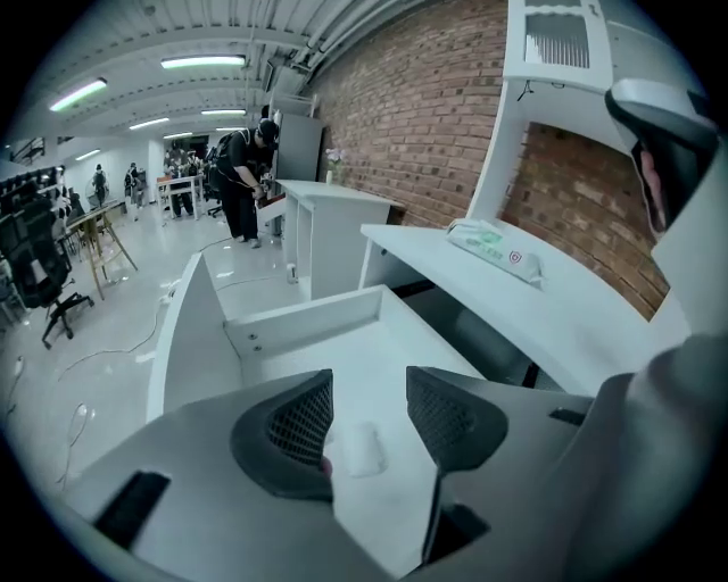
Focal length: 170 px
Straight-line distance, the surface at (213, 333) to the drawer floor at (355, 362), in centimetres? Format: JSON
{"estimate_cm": 24}
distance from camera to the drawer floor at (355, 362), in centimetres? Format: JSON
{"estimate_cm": 31}
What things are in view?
An open white drawer, a white desk with a packet on it, a brick wall, an office chair, tables, ceiling lights and several people.
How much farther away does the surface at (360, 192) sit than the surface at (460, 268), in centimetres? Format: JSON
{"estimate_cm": 92}
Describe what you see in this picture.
Your gripper is over an open white drawer beside a white desk, in a large room with a brick wall where several people are standing in the background.
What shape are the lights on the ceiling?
Long, thin strips
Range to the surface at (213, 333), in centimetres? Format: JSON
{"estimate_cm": 17}
